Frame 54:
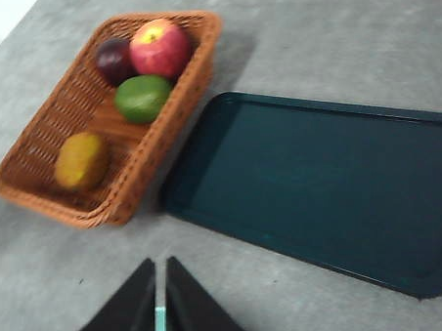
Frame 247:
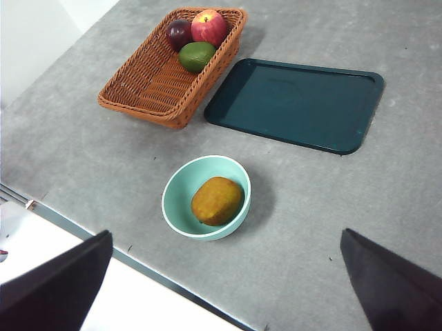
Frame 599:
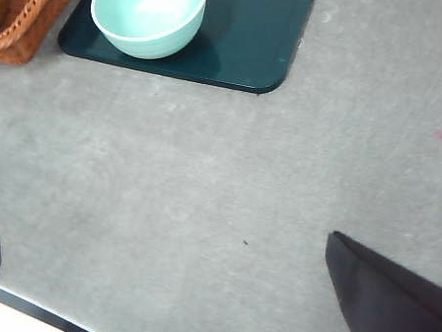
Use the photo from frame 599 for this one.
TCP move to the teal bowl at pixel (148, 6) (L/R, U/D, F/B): Left 16 mm, up 31 mm and forward 420 mm.
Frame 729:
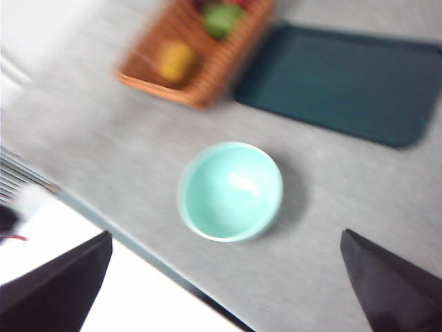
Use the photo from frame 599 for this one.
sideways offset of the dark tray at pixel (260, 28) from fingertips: Right 103 mm.
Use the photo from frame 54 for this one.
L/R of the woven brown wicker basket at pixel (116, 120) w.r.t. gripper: Left.
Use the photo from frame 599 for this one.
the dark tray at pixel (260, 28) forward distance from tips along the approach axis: 381 mm.
